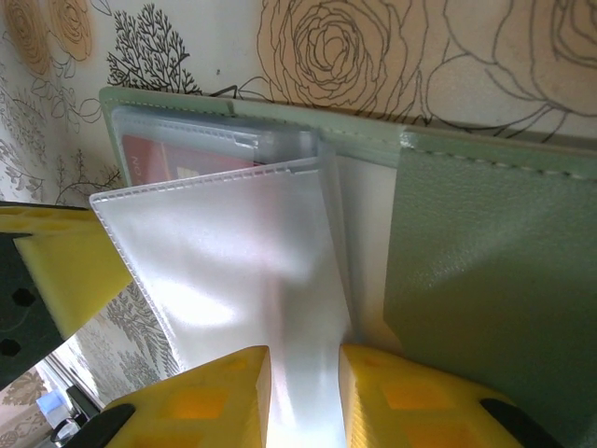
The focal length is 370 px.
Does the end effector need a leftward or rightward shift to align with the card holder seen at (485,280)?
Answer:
Right, I think.
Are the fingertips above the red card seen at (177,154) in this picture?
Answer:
No.
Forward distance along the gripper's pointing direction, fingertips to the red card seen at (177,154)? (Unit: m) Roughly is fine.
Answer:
About 0.02 metres, forward only.
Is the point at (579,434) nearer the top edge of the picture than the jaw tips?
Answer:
No.
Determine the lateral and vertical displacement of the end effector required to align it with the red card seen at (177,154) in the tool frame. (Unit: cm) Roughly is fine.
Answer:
You'd move 3 centimetres to the left and 5 centimetres up.
